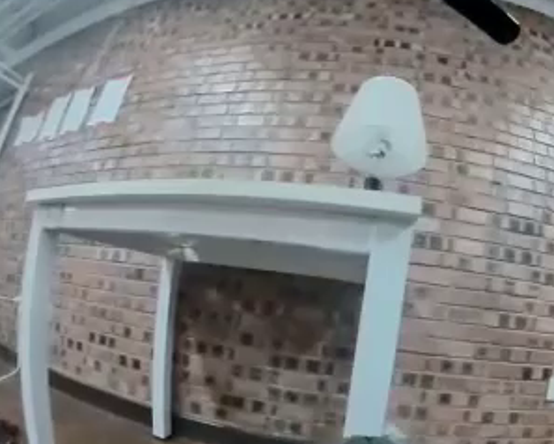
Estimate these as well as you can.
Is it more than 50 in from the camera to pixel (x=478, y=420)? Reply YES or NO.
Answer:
NO
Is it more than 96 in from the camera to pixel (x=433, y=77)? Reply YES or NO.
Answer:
NO
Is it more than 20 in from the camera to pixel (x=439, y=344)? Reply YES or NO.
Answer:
YES
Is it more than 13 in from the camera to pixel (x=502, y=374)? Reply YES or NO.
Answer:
YES
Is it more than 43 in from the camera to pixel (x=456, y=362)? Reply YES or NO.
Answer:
NO
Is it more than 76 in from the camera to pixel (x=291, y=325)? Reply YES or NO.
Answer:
NO
